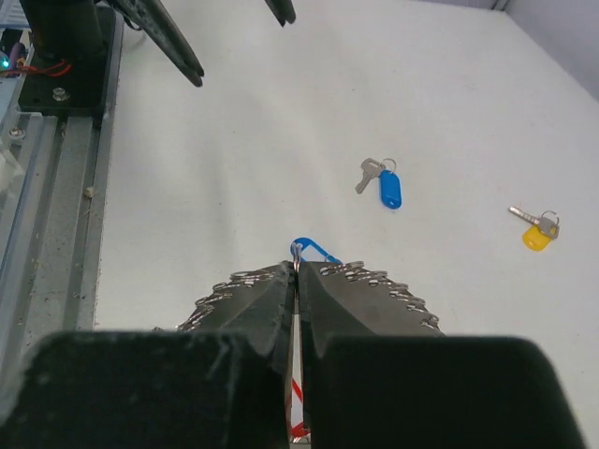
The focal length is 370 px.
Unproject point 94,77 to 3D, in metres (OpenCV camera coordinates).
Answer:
(-0.212, -0.154, 0.370)

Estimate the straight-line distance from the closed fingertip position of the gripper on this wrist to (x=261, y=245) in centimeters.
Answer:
15.2

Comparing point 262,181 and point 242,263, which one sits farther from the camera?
point 262,181

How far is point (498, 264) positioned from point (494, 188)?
104 millimetres

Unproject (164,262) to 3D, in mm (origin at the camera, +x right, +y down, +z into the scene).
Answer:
(-103, 27, 274)

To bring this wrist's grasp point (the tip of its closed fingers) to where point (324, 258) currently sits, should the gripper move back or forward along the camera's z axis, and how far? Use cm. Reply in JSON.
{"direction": "forward", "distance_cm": 15.2}

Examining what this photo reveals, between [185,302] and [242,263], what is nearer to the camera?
[185,302]

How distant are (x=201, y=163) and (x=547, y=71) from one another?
60.3cm

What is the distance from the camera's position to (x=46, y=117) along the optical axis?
0.338 meters

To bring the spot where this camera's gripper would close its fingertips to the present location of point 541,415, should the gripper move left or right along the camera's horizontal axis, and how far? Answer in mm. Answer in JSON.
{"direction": "right", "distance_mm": 21}

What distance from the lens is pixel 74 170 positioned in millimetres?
311

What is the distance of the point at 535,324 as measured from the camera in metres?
0.306

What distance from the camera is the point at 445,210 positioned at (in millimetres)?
365

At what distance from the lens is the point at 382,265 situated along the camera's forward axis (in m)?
0.311

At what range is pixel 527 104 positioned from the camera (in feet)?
1.721

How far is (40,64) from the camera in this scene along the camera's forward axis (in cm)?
36.4

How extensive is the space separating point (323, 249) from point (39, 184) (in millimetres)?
241

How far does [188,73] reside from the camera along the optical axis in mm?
117

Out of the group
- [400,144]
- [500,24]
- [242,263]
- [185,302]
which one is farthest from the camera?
[500,24]

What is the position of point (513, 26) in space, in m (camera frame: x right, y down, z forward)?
(0.406, -0.383, 0.689)

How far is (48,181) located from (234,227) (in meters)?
0.160

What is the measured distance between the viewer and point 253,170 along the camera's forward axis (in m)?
0.345

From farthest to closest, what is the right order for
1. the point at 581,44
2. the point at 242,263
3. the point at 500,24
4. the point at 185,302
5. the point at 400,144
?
the point at 500,24 > the point at 581,44 > the point at 400,144 > the point at 242,263 > the point at 185,302

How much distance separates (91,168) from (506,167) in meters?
0.440

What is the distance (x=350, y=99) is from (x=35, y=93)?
33.1 cm

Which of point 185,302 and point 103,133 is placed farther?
point 103,133

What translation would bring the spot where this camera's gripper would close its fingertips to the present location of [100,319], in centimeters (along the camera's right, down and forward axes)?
(-13.3, 4.4, 9.2)
